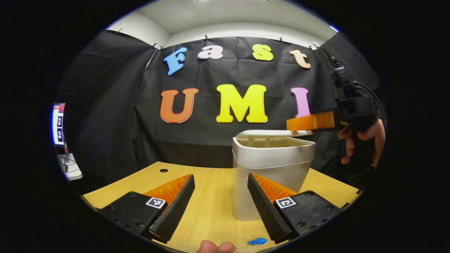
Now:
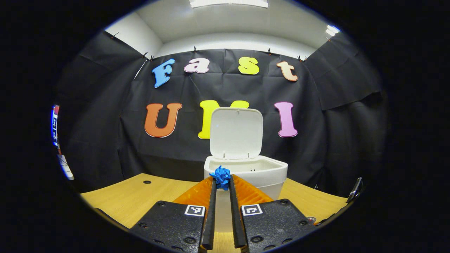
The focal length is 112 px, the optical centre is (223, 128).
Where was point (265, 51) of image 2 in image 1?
[277, 40]
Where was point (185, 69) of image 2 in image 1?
[199, 55]
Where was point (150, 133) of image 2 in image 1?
[166, 119]
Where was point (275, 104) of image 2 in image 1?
[291, 89]
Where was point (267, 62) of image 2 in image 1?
[280, 49]
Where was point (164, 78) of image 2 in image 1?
[177, 65]
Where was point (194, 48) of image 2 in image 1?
[206, 36]
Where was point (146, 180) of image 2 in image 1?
[162, 168]
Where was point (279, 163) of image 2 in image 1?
[305, 142]
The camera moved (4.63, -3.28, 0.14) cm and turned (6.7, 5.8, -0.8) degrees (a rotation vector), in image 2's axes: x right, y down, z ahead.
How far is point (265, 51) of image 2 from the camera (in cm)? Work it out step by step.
In image 1: (277, 40)
Lens distortion: too large to triangulate
Depth ≈ 83.5 cm
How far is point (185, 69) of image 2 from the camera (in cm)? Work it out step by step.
In image 1: (199, 55)
Lens distortion: too large to triangulate
Depth ≈ 76.8 cm
